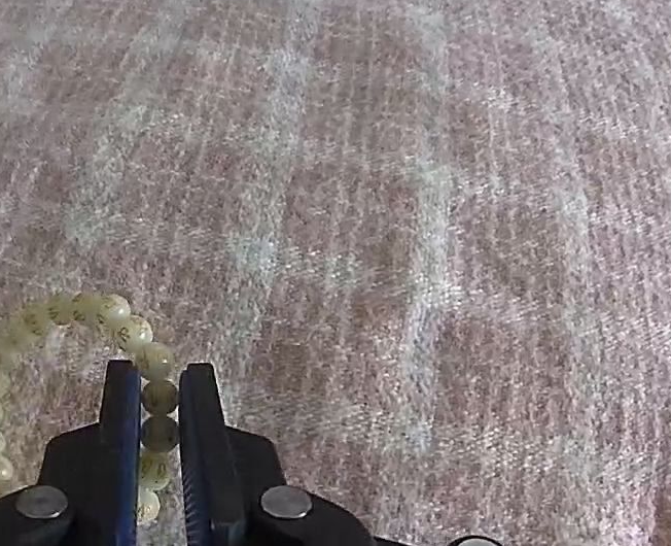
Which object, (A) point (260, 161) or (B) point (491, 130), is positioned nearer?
(A) point (260, 161)

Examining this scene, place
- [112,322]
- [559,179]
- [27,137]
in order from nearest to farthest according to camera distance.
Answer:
1. [112,322]
2. [27,137]
3. [559,179]

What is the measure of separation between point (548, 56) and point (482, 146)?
0.213 ft

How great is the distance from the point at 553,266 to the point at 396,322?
0.179ft

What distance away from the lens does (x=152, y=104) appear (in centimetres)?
19.3

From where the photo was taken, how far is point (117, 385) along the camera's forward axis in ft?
0.367

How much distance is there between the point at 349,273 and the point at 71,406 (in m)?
0.081

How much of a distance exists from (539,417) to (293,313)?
0.073m

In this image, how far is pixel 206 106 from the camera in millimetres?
196

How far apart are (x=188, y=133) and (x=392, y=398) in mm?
101

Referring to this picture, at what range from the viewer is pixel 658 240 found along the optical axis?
19.6 cm

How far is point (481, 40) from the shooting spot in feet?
0.762

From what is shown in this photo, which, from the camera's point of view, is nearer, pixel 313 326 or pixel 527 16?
pixel 313 326

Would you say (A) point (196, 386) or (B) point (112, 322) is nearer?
(A) point (196, 386)

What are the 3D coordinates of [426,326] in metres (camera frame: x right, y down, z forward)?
(0.025, 0.014, 0.169)

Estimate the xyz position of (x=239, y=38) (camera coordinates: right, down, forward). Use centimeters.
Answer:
(-3.2, -8.4, 21.6)

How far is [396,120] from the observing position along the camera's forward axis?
0.205 metres

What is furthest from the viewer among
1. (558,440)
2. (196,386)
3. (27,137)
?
(27,137)

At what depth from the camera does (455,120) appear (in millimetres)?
208

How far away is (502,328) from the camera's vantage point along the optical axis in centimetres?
17.2

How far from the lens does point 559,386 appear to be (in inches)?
6.50

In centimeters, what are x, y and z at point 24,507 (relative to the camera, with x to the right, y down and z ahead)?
(-3.9, 3.2, 7.3)

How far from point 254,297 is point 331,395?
0.033m
